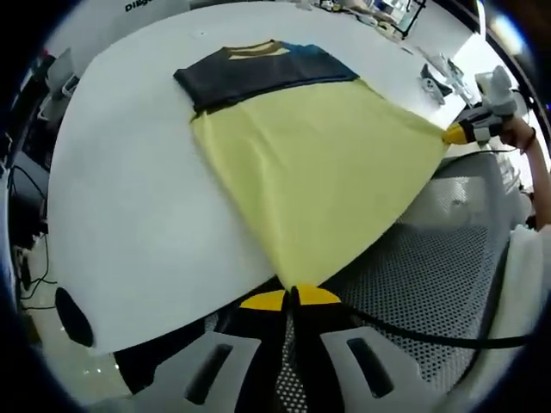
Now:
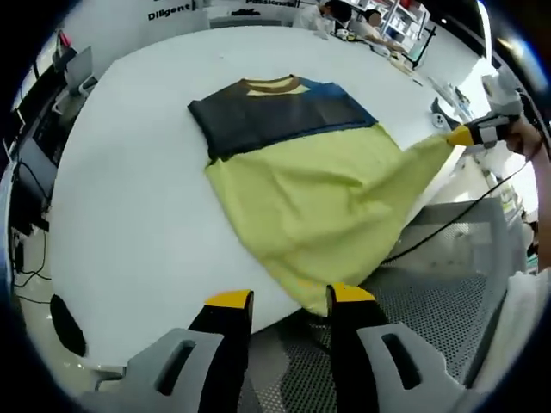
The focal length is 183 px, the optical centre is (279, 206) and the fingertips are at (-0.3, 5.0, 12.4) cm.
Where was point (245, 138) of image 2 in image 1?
[227, 92]
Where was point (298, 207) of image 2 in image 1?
[281, 153]
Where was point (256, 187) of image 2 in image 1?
[240, 134]
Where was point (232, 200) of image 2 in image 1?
[217, 148]
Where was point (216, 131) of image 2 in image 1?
[200, 87]
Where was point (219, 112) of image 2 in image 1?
[203, 72]
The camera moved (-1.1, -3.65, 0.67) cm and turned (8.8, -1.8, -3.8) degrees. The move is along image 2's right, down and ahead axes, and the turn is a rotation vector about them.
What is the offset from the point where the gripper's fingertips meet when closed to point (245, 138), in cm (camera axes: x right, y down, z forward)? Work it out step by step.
Same point in image 1: (227, 92)
Lens distortion: too large to triangulate
Estimated depth ≈ 23.5 cm
Right of the camera ≈ -4.7 cm
Down from the camera ≈ -9.2 cm
From the fingertips = (right, down, depth) - fingertips = (-4.7, -9.2, 23.5) - (-0.3, 5.0, 12.4) = (-4.4, -14.2, 11.1) cm
Would closing now pinch that exact spot? no
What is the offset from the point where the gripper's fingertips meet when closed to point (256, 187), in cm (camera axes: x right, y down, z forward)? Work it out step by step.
Same point in image 1: (240, 134)
Lens distortion: too large to triangulate
Estimated depth ≈ 21.2 cm
Right of the camera = (x - centre x) × depth / focal length = (256 - 279) × 21.2 / 183 = -2.7 cm
Down from the camera = (y - centre y) × depth / focal length = (187 - 206) × 21.2 / 183 = -2.2 cm
From the fingertips = (right, down, depth) - fingertips = (-2.7, -2.2, 21.2) - (-0.3, 5.0, 12.4) = (-2.4, -7.2, 8.8) cm
Would closing now pinch that exact spot? no
